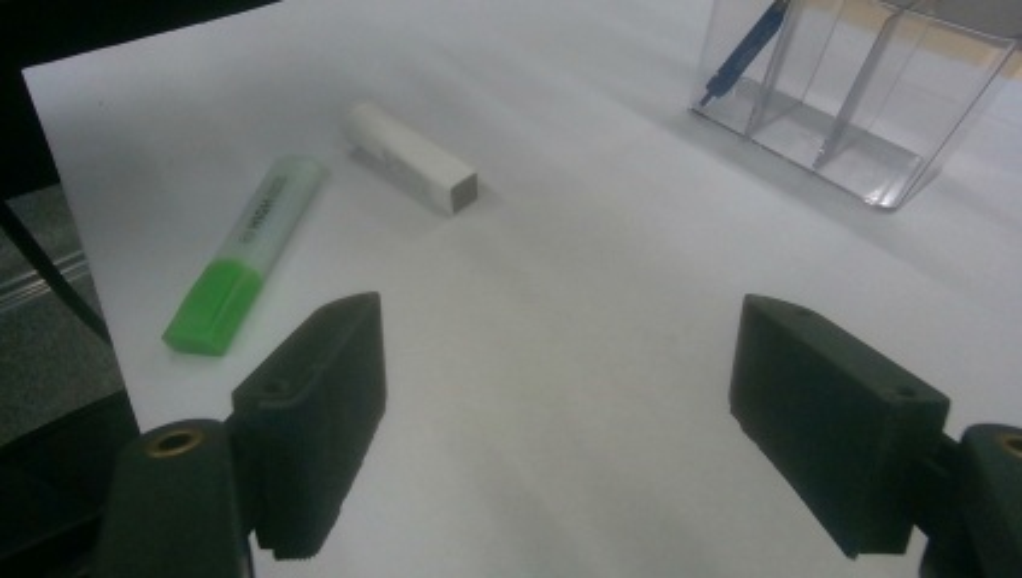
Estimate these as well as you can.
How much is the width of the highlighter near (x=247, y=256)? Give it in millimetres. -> 24 millimetres
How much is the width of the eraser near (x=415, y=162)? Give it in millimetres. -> 24 millimetres
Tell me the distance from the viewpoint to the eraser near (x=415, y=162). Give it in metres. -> 0.261 metres
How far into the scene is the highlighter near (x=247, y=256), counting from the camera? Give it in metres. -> 0.236 metres
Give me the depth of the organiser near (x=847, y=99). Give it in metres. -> 0.241 metres
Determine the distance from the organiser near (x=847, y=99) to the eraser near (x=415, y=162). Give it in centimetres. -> 20.6 centimetres
